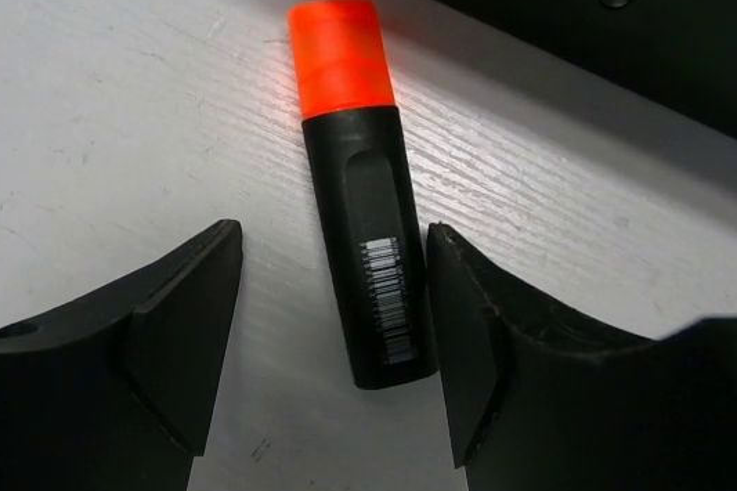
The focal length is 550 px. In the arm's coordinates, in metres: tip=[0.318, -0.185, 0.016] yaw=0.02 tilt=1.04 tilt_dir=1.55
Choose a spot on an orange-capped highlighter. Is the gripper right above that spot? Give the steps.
Orange-capped highlighter: pixel (353, 133)
Going straight down, the gripper lands at: (331, 235)
Offset right in the image ≈ 0.005 m
Offset up in the image ≈ 0.025 m
Image right, in the arm's axes = (cos(yaw), sin(yaw)) = (cos(0.02), sin(0.02)) = (1.000, 0.020)
Image up, in the arm's axes = (-sin(yaw), cos(yaw)) = (-0.020, 1.000)
Move = offset right * image right + offset up * image up = 0.005 * (1.000, 0.020) + 0.025 * (-0.020, 1.000) = (0.005, 0.025) m
Goal = tip + move = (0.318, -0.185) + (0.005, 0.025) = (0.323, -0.160) m
Distance to move = sqrt(0.005^2 + 0.025^2) = 0.025 m
Lined up (within 0.02 m)? 0.025 >= 0.02, so no
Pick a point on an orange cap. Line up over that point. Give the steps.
Orange cap: pixel (340, 64)
Going straight down, the gripper lands at: (331, 235)
Offset right in the image ≈ 0.002 m
Offset up in the image ≈ 0.044 m
Image right, in the arm's axes = (cos(yaw), sin(yaw)) = (cos(0.02), sin(0.02)) = (1.000, 0.020)
Image up, in the arm's axes = (-sin(yaw), cos(yaw)) = (-0.020, 1.000)
Move = offset right * image right + offset up * image up = 0.002 * (1.000, 0.020) + 0.044 * (-0.020, 1.000) = (0.001, 0.044) m
Goal = tip + move = (0.318, -0.185) + (0.001, 0.044) = (0.319, -0.141) m
Distance to move = sqrt(0.001^2 + 0.044^2) = 0.044 m
Lined up already (within 0.02 m)? 0.044 >= 0.02, so no
